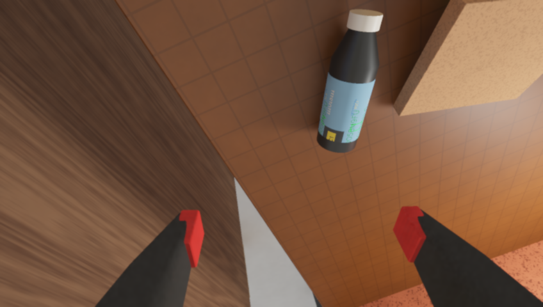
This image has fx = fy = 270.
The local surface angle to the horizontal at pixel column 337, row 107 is 44 deg.
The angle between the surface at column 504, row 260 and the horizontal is 90 deg.
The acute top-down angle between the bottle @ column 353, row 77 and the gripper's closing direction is 88 deg.
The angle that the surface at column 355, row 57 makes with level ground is 35 deg.
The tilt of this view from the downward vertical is 40 deg.
